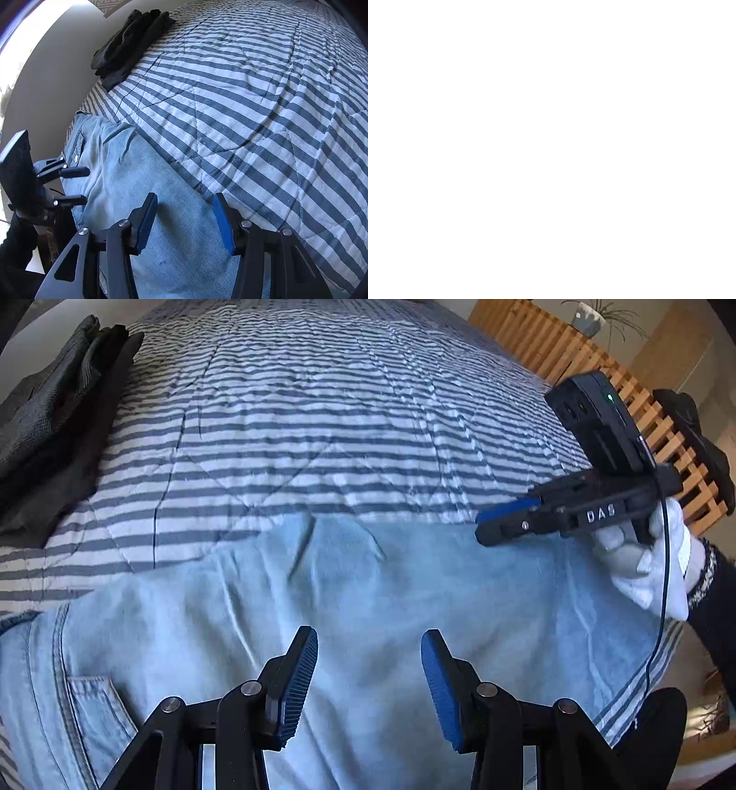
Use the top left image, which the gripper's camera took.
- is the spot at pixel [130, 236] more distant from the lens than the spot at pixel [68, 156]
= no
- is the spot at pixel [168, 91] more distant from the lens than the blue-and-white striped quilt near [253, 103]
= yes
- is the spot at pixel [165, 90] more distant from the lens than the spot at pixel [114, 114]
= no
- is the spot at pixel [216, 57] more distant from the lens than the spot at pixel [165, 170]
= yes
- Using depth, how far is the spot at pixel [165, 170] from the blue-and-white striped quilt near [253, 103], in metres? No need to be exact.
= 0.12
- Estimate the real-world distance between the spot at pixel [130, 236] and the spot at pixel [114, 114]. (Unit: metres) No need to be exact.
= 0.28
